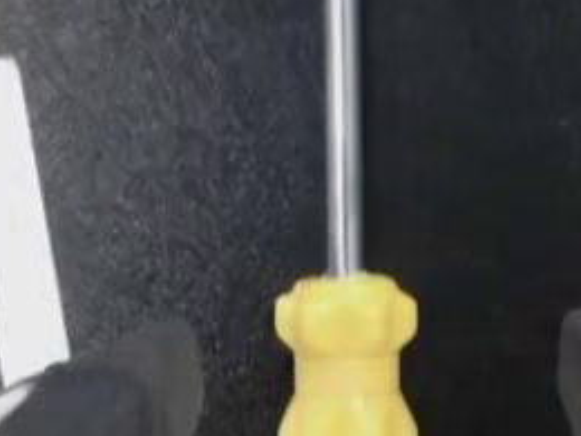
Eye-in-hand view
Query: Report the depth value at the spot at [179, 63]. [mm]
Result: Depth: 174 millimetres.
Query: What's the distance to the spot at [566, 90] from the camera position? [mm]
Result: Somewhere near 170 millimetres.
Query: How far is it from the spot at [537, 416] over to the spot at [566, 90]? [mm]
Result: Around 39 millimetres, point to point.
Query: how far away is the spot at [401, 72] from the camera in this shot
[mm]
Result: Roughly 172 millimetres from the viewpoint.
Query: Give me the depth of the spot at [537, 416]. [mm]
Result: Around 171 millimetres.
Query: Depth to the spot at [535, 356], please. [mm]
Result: 171 millimetres or so.
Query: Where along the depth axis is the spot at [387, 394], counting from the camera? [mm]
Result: That's 150 millimetres.
